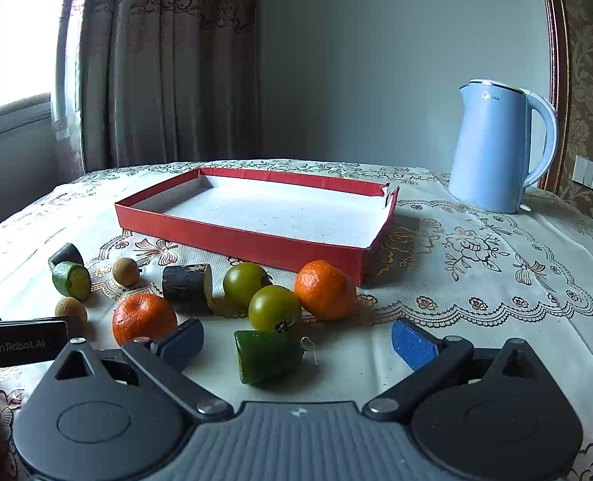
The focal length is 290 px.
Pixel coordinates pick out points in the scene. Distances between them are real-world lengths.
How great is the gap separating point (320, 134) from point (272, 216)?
94.9cm

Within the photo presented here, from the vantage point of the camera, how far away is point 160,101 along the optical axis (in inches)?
32.85

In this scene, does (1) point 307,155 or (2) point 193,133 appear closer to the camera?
(2) point 193,133

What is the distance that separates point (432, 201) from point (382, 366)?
360mm

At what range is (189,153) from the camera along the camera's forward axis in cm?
101.1

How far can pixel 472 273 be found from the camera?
0.853 feet

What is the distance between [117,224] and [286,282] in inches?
10.67

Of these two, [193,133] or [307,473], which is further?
[193,133]

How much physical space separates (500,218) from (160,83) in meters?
1.032

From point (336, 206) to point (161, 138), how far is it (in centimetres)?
78.2

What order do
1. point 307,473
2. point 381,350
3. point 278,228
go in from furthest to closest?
point 278,228 > point 381,350 > point 307,473

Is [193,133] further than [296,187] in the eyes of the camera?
Yes

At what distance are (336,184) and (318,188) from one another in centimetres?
2.6

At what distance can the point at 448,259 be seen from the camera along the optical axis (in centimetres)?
28.3

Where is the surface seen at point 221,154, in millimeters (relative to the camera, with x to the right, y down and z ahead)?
(-336, -389, 1243)

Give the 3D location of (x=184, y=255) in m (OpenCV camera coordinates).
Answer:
(-0.114, 0.015, 0.281)

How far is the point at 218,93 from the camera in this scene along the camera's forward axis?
1.126 meters

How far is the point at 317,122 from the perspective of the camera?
3.898 ft

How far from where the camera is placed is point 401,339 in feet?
0.369

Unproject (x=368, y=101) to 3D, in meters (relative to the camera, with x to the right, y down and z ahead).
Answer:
(0.284, -0.556, 1.044)

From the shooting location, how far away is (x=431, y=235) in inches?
13.00

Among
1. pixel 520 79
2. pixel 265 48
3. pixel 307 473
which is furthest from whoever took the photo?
pixel 265 48

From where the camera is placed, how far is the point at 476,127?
415mm
